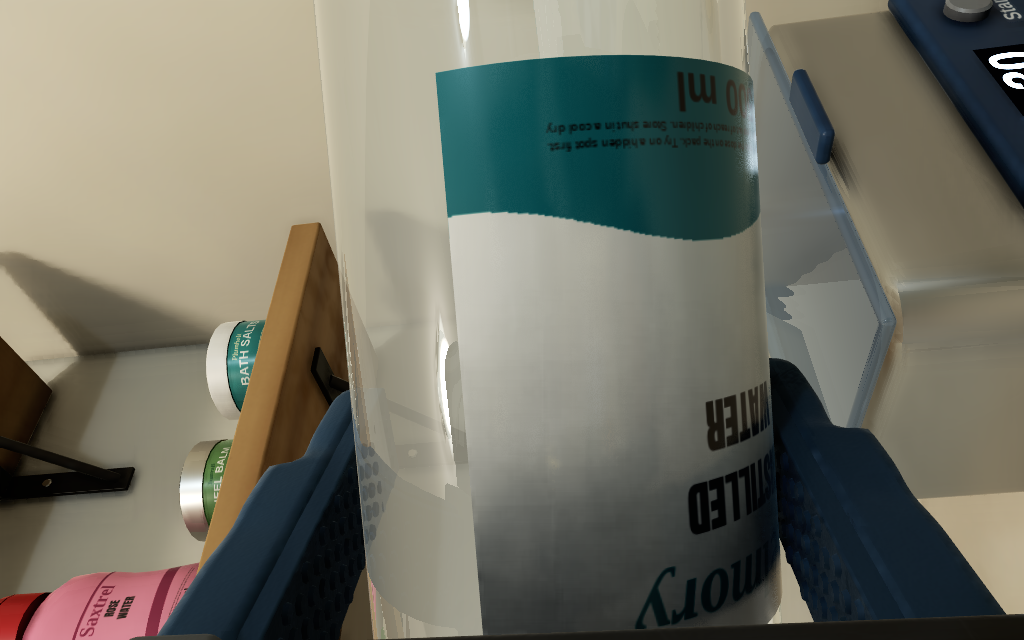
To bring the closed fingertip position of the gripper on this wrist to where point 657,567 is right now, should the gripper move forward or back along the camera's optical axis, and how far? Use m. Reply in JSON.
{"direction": "back", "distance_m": 0.056}

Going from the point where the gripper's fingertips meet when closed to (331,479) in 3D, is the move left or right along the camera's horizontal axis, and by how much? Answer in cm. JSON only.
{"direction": "left", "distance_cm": 4.0}

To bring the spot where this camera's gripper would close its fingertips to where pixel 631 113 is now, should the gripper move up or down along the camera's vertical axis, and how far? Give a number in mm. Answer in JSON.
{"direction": "up", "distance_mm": 47}

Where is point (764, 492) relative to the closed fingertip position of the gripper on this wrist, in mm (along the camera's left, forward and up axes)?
(-28, -42, -6)

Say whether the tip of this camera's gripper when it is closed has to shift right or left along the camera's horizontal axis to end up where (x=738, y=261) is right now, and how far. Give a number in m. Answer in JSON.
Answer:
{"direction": "right", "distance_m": 0.022}

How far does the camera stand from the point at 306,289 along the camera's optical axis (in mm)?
515

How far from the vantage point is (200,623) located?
3.89 inches

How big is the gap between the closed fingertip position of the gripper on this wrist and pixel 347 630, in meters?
0.42

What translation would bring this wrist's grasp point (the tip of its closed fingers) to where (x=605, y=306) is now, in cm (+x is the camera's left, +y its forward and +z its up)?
(-0.2, -5.9, 2.2)

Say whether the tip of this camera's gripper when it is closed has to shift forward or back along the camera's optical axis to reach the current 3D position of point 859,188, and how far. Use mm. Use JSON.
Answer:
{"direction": "forward", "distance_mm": 93}

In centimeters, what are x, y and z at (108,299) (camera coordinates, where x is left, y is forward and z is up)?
(34.6, 67.4, 1.8)

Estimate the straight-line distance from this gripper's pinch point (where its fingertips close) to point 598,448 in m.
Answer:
0.06

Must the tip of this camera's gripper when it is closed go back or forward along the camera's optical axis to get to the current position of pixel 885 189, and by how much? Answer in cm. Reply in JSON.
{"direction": "forward", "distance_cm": 9.1}

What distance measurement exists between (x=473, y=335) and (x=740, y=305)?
0.131 ft

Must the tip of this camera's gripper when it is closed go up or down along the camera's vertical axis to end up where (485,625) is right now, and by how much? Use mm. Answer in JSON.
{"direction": "down", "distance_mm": 22}

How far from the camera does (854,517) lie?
0.10m

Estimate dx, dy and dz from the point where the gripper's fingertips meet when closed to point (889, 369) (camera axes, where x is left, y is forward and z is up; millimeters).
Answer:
(-103, 73, 5)

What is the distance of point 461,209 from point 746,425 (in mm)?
52

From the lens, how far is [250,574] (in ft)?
0.35

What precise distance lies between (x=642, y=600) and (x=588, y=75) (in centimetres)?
7.0
